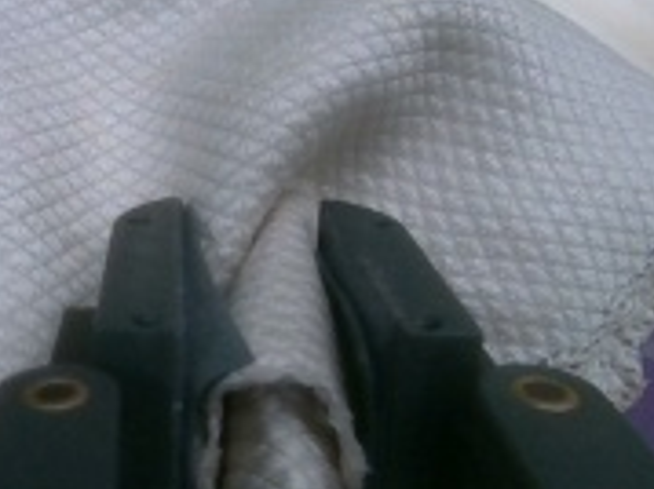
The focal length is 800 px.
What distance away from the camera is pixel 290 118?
0.304 feet

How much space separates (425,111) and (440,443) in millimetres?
45

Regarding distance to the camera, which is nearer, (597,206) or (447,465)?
(447,465)

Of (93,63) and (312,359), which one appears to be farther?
(93,63)

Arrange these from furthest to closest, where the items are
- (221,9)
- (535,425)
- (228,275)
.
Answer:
(221,9) → (228,275) → (535,425)

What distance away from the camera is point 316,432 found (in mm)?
80

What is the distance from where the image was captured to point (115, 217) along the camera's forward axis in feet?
0.31

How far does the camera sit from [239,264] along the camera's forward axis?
0.09 meters

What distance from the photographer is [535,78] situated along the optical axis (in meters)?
0.11

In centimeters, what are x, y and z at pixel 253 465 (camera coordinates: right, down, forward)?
(-0.7, 2.1, 7.7)

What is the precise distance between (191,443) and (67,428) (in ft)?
0.06

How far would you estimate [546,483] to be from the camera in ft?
0.20

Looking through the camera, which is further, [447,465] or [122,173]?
[122,173]

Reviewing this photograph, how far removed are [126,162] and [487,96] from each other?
1.83 inches

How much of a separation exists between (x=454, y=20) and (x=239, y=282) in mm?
42

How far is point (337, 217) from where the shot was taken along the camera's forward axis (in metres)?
0.09

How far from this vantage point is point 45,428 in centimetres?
5.9

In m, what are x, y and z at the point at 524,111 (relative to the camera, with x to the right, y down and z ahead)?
(0.024, -0.017, 0.106)

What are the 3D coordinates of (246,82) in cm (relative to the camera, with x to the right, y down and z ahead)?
(-1.0, -2.0, 9.7)

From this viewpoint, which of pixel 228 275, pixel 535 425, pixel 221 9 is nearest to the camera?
pixel 535 425

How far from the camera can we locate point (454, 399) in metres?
0.07

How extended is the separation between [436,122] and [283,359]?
0.135 feet

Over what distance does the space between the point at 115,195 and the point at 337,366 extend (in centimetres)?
3.6
